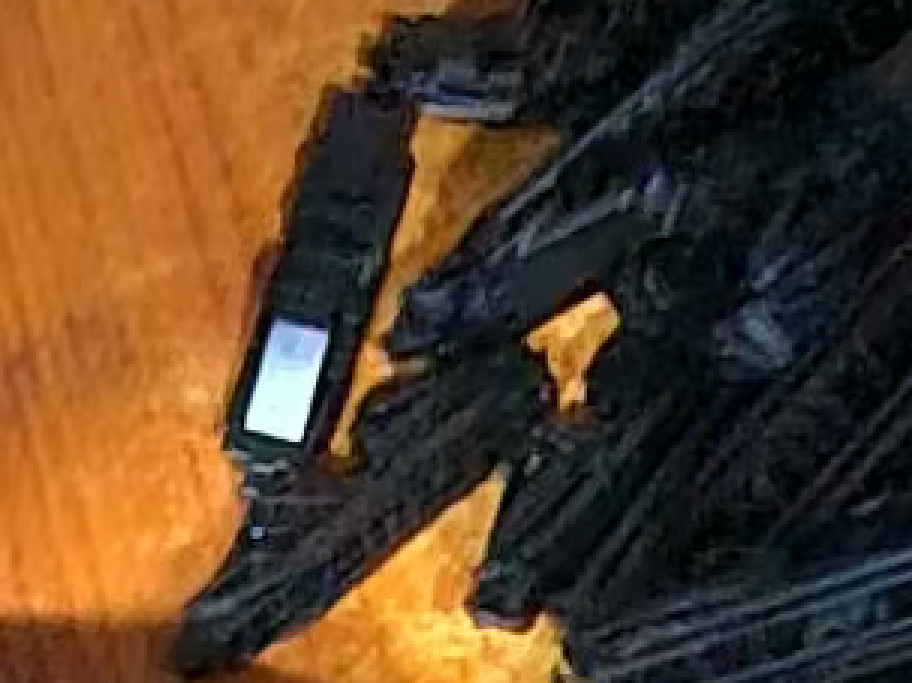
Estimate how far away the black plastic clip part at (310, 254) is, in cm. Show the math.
Endpoints: (377, 87), (264, 473)
Physical size: about 7.3 cm
Apparent size = sqrt((377 - 264)^2 + (473 - 87)^2) = 402 px
Focal length: about 1800 px
Depth = focal length * physical size / apparent size = 1800 * 7.3 / 402 = 32.7 cm
